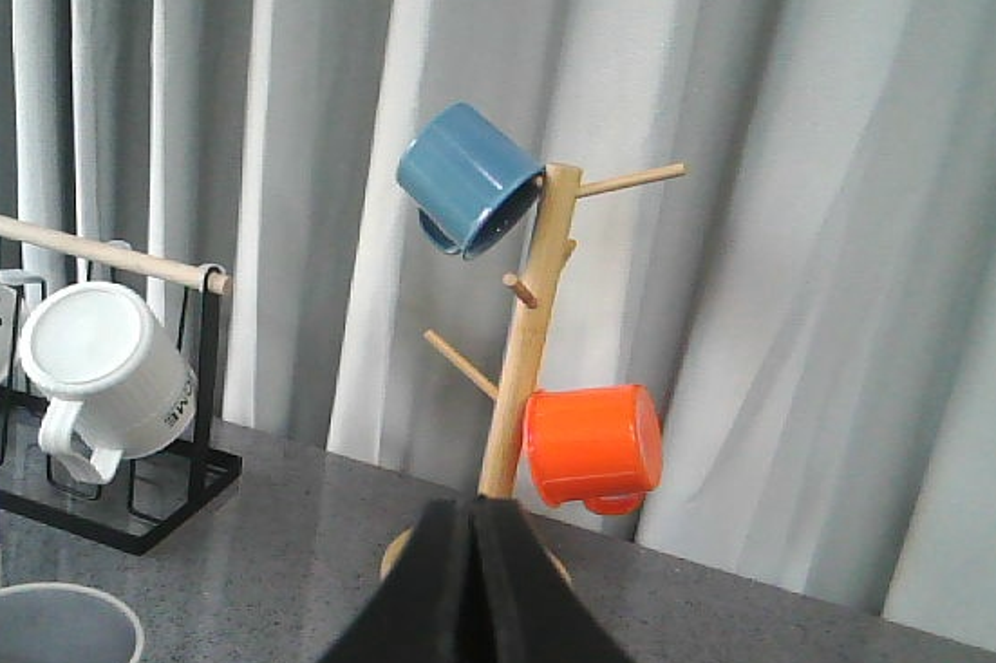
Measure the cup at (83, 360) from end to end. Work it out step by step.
Real size: about 11.5 cm
Endpoints: (45, 302), (146, 454)
Size in pixels = sqrt((146 - 45)^2 + (454 - 302)^2) = 182 px
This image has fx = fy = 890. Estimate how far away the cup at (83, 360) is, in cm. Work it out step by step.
Distance = focal length * real size / size in pixels = 890 * 11.5 / 182 = 56.2 cm
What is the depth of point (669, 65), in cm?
59.3
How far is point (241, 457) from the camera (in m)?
0.699
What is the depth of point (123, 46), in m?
0.726
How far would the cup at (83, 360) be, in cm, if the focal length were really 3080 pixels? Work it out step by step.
Distance = focal length * real size / size in pixels = 3080 * 11.5 / 182 = 194.6 cm
